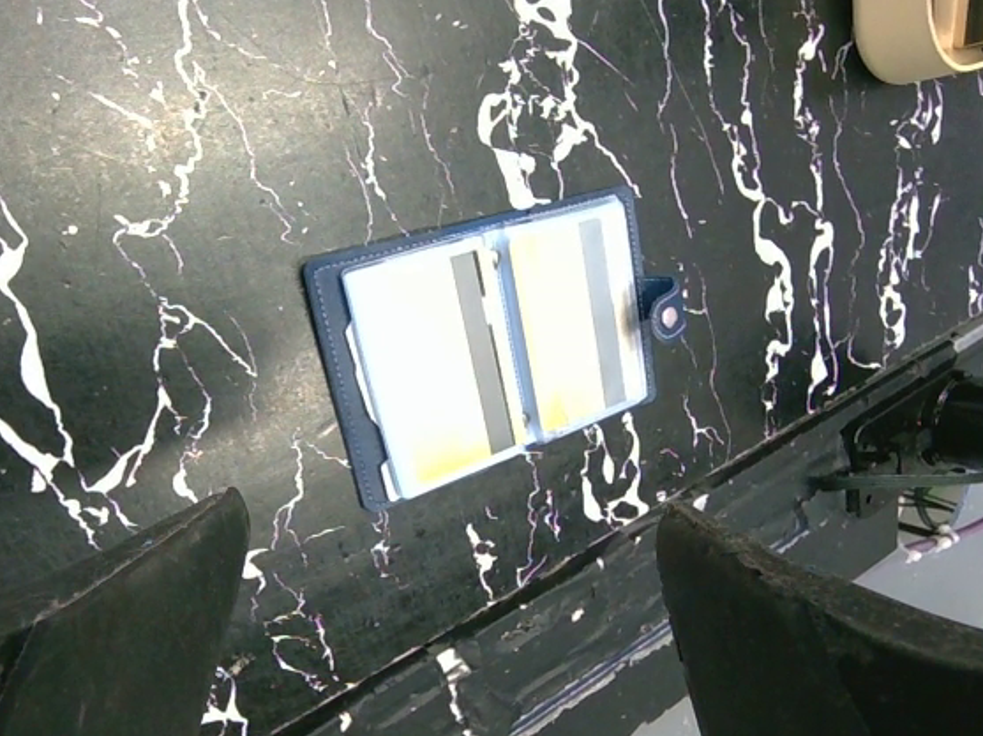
To get my fingers lined up with the beige tray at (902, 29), which way and how far do I move sideways? -> 22.1 cm right.
Along the line the hand is pointing, how far ahead of the fingertips does the beige tray lie? -> 28.7 cm.
